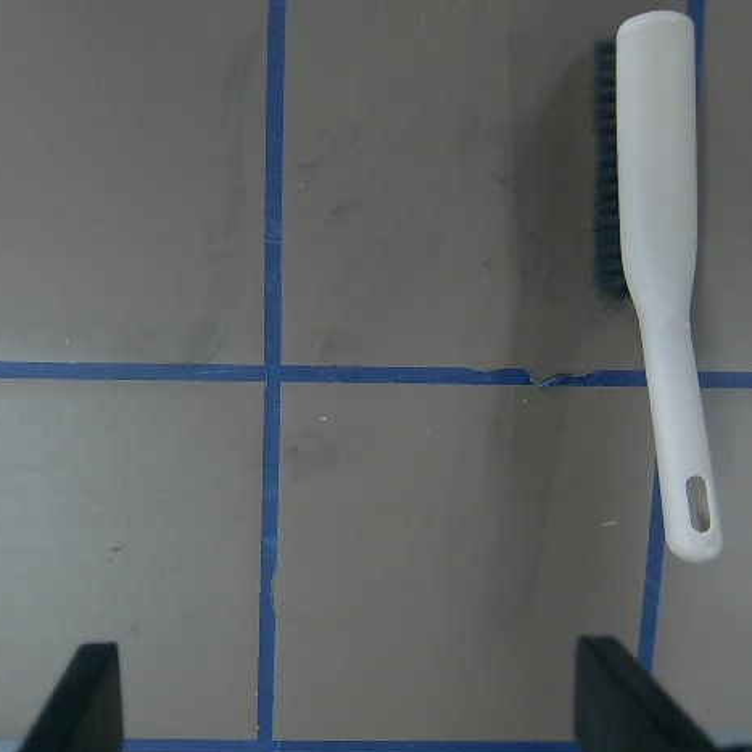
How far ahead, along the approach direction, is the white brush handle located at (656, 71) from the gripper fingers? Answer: 22.9 cm.
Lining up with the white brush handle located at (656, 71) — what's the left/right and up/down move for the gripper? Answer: Right by 17.1 cm, then up by 19.6 cm.
